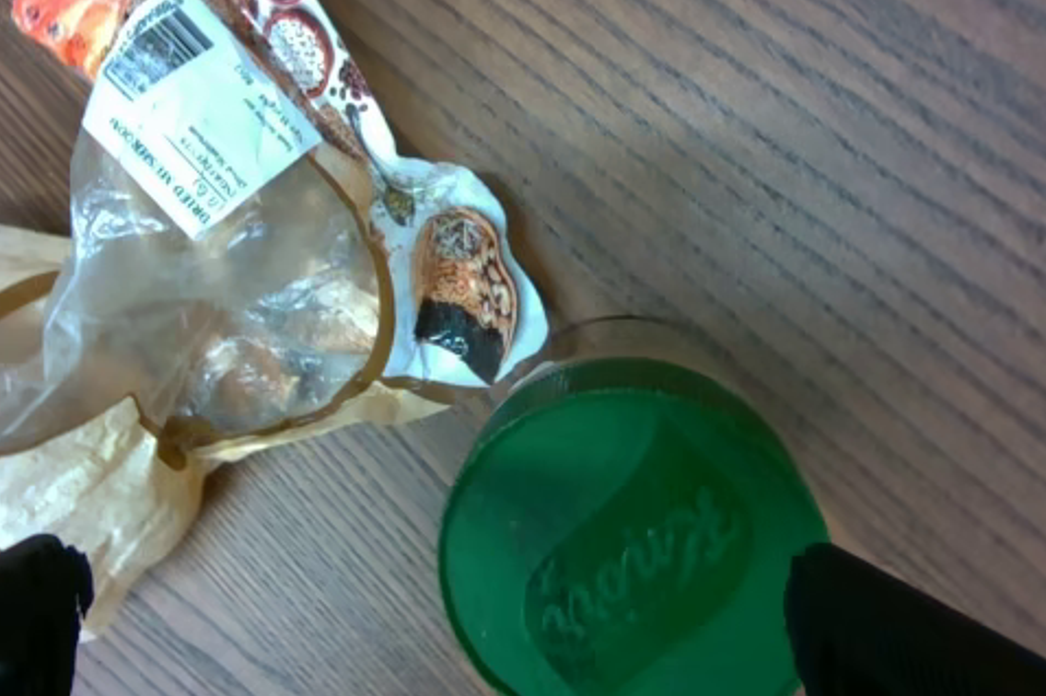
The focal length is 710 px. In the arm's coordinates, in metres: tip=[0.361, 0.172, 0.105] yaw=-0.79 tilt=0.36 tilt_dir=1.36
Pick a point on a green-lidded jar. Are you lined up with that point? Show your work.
Green-lidded jar: pixel (633, 515)
Spot straight below the gripper: (482, 498)
Gap right in the image ≈ 0.025 m
Gap up in the image ≈ -0.001 m
Image right, in the arm's axes = (cos(yaw), sin(yaw)) = (cos(-0.79), sin(-0.79)) = (0.704, -0.710)
Image up, in the arm's axes = (-sin(yaw), cos(yaw)) = (0.710, 0.704)
Move = gap right × image right + gap up × image up = 0.025 × (0.704, -0.710) + (-0.001) × (0.710, 0.704) = (0.017, -0.018) m
New position = tip + move = (0.361, 0.172) + (0.017, -0.018) = (0.378, 0.154) m
Length of the move = √(0.017² + (-0.018)²) = 0.025 m
Lined up (within 0.02 m)? 0.025 ≥ 0.02, so no
